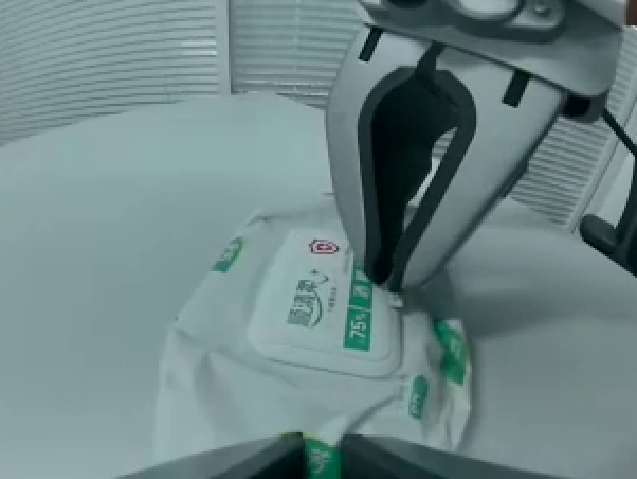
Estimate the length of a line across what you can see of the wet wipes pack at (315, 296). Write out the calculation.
True span ≈ 7.0 cm
Endpoints: (260, 286), (401, 312)
Span in the image = sqrt((401 - 260)^2 + (312 - 286)^2) = 143 px
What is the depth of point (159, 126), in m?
0.46
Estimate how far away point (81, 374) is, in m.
0.14
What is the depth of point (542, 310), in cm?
20.5
